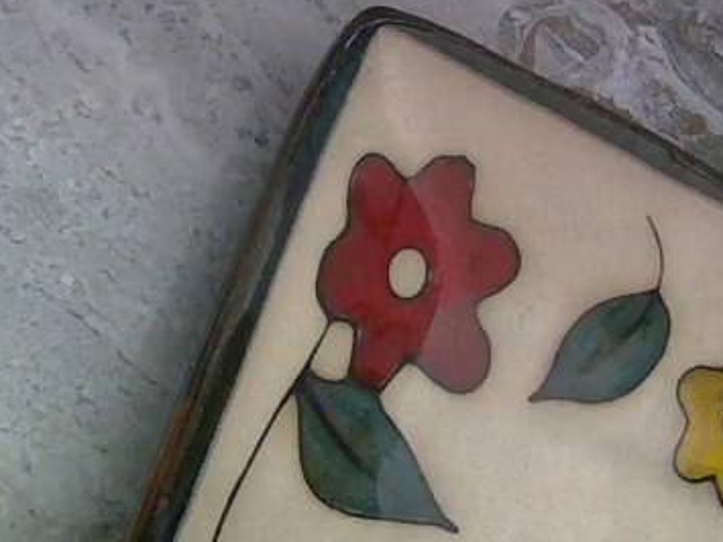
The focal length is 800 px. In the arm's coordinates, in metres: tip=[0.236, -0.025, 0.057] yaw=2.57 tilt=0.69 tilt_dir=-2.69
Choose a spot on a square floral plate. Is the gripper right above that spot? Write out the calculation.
Square floral plate: pixel (514, 347)
Spot straight below the gripper: (283, 443)
Offset right in the image ≈ 0.045 m
Offset up in the image ≈ 0.012 m
Image right, in the arm's axes = (cos(yaw), sin(yaw)) = (cos(2.57), sin(2.57)) = (-0.841, 0.541)
Image up, in the arm's axes = (-sin(yaw), cos(yaw)) = (-0.541, -0.841)
Move = offset right · image right + offset up · image up = 0.045 · (-0.841, 0.541) + 0.012 · (-0.541, -0.841) = (-0.044, 0.014) m
New position = tip + move = (0.236, -0.025) + (-0.044, 0.014) = (0.192, -0.011) m
Length of the move = √((-0.044)² + 0.014²) = 0.046 m
Lined up (within 0.02 m)? 0.046 ≥ 0.02, so no
